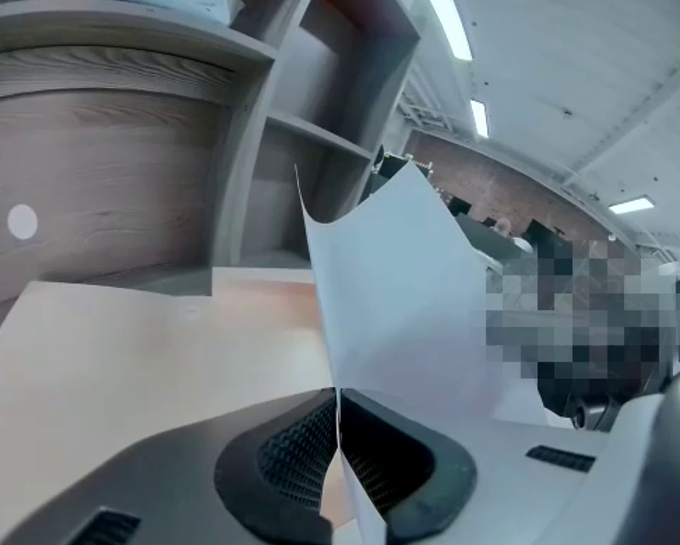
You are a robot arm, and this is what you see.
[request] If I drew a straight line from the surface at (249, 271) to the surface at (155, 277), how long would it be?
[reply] 16.9 cm
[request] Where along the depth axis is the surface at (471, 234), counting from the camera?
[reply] 193.3 cm
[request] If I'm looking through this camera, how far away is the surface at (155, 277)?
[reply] 28.3 cm
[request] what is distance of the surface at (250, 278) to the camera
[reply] 29.7 cm
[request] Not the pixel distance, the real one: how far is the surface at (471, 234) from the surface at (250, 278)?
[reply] 222.4 cm
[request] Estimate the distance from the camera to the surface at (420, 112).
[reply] 370.0 cm
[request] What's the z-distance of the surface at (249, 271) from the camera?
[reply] 30.6 cm
